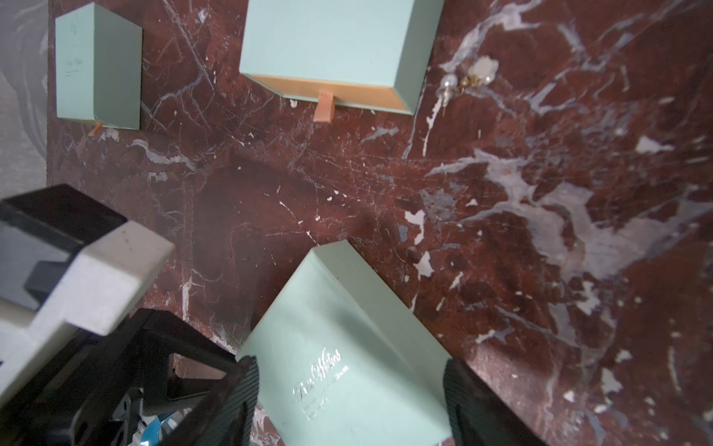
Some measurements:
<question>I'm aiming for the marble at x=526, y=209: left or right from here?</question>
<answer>right</answer>
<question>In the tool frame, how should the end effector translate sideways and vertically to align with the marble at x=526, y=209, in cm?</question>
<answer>7.8 centimeters right and 4.3 centimeters up</answer>
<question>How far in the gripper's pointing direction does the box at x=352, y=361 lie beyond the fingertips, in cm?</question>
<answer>1.4 centimeters</answer>
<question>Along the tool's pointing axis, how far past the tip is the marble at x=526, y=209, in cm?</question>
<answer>4.0 centimeters</answer>
